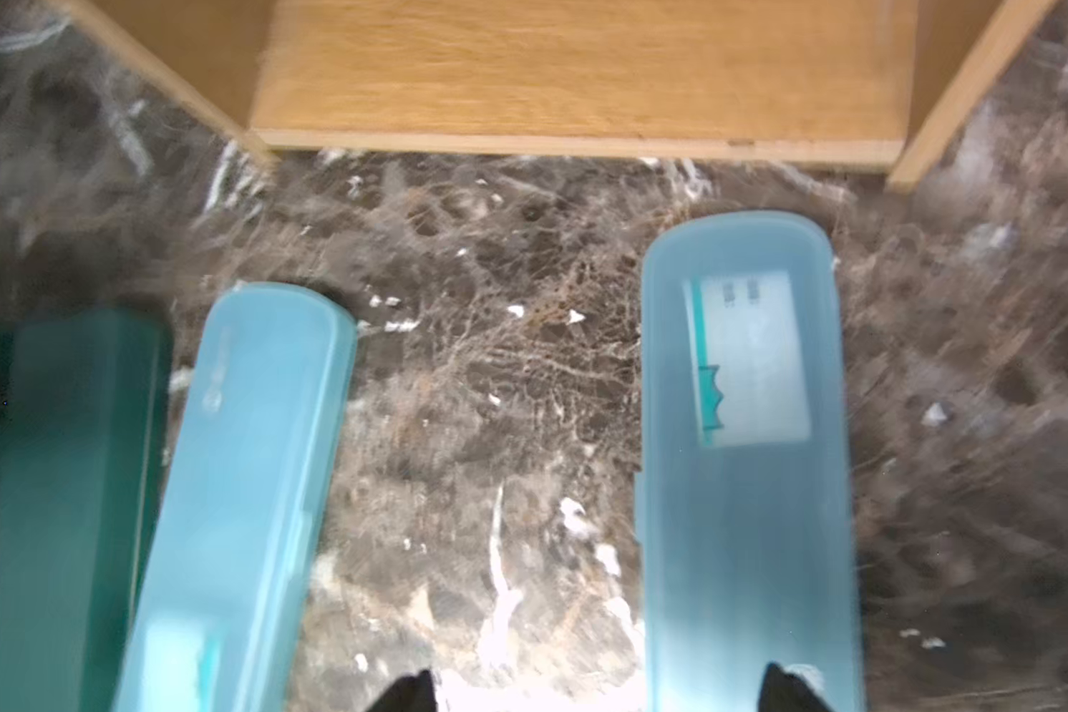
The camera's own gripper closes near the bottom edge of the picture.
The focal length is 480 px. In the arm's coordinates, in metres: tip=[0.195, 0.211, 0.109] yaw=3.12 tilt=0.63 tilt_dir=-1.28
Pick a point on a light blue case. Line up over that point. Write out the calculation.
Light blue case: pixel (213, 637)
Where the gripper would land: (650, 583)
Gap right in the picture ~ -0.191 m
Gap up in the picture ~ -0.026 m
Picture right, in the arm's axes = (cos(yaw), sin(yaw)) = (cos(3.12), sin(3.12)) = (-1.000, 0.022)
Picture up, in the arm's axes = (-sin(yaw), cos(yaw)) = (-0.022, -1.000)
Move = gap right * picture right + gap up * picture up = -0.191 * (-1.000, 0.022) + (-0.026) * (-0.022, -1.000) = (0.192, 0.022) m
New position = tip + move = (0.195, 0.211) + (0.192, 0.022) = (0.387, 0.233) m
Distance to move = sqrt(0.192**2 + 0.022**2) = 0.193 m
Lined up already (within 0.02 m)? 0.193 >= 0.02, so no
